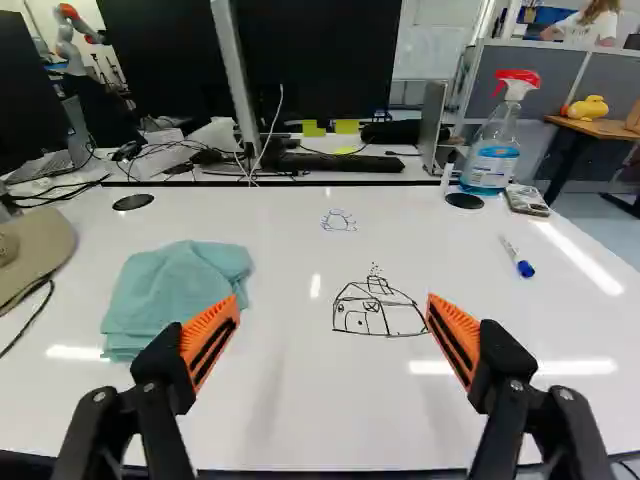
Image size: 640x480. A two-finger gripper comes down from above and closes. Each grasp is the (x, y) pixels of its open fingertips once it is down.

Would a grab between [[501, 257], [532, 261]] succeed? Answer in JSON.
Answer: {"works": true}

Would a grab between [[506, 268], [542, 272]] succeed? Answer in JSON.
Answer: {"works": true}

